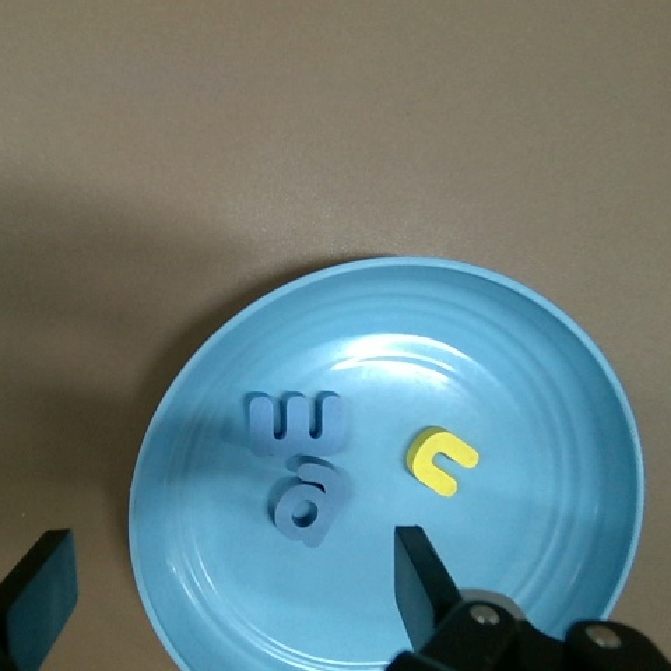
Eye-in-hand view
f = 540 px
What offset, measured in the gripper's frame, separates the fingertips from the blue plate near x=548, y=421? (in mm) 125 mm right, 19 mm up and 58 mm forward
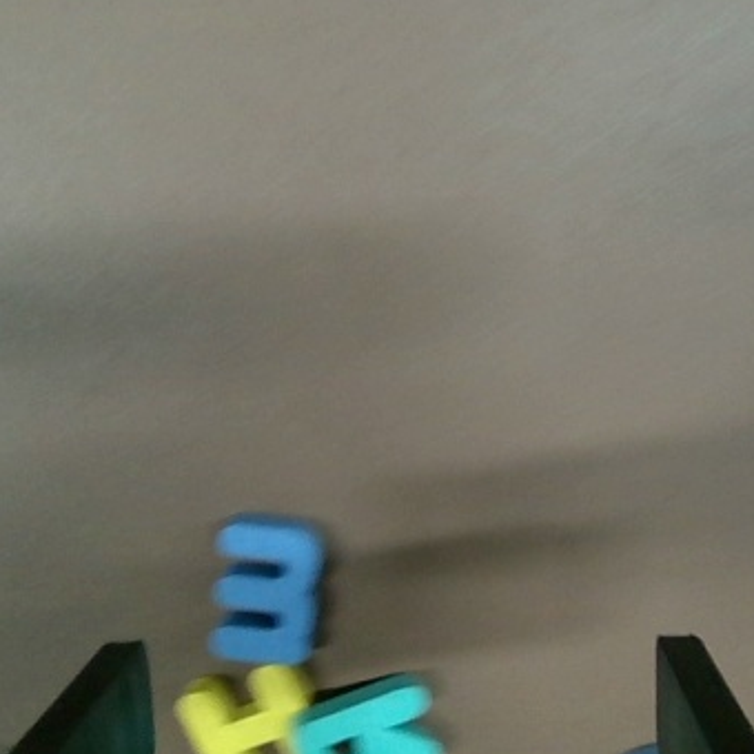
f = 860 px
What offset, measured in the gripper's frame, separates the fingertips from the teal letter near x=369, y=735? (in mm) 13 mm left, 49 mm down and 51 mm forward
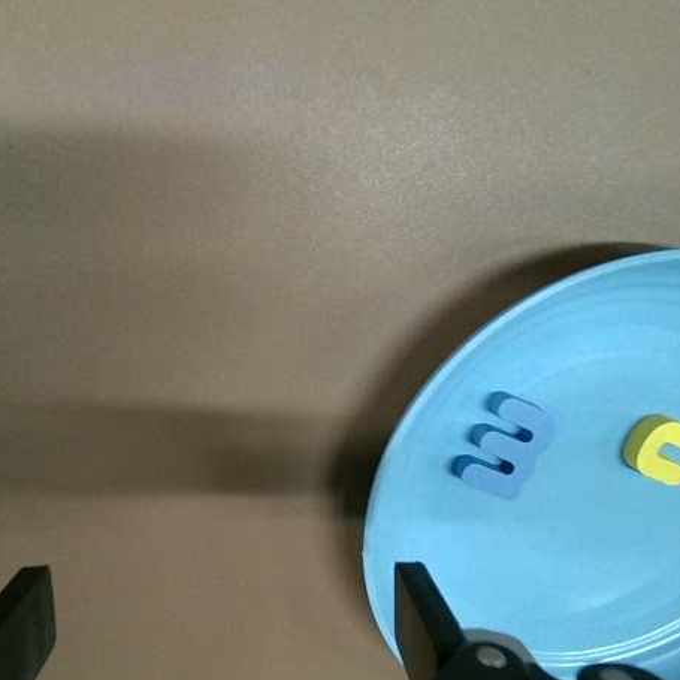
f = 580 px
What offset, measured in the gripper's frame, separates the fingertips from the sky blue plate near x=588, y=598? (in mm) 146 mm right, 47 mm down and 67 mm forward
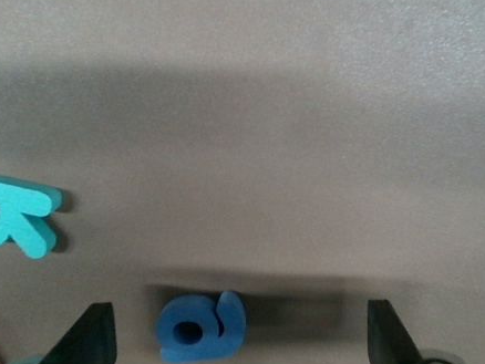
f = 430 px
What offset, measured in the gripper's frame, separates the fingertips from the teal letter near x=8, y=214? (in mm) 82 mm left, 39 mm up and 8 mm back
